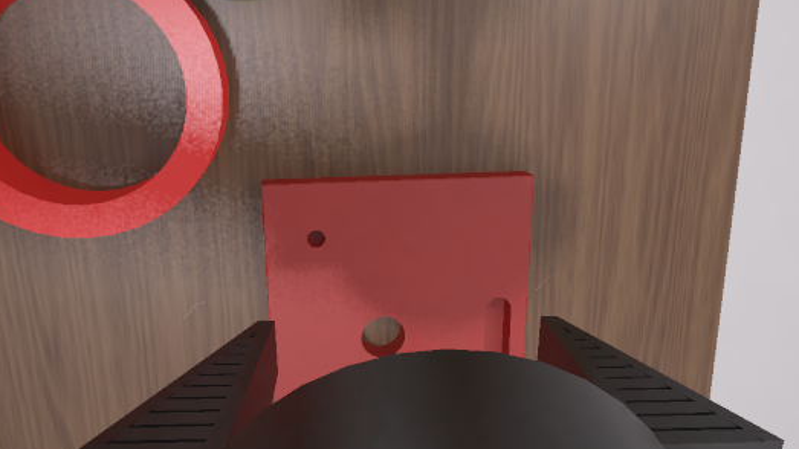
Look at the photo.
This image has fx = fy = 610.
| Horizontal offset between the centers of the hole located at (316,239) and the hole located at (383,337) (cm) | 5 |
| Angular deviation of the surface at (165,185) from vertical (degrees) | 90 |
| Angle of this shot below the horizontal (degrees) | 72 |
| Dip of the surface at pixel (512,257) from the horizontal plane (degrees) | 0 |
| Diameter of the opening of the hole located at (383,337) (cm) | 2 |
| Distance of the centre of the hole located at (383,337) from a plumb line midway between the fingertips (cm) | 4 |
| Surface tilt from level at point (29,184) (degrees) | 90 |
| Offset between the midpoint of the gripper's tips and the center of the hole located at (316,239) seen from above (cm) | 2 |
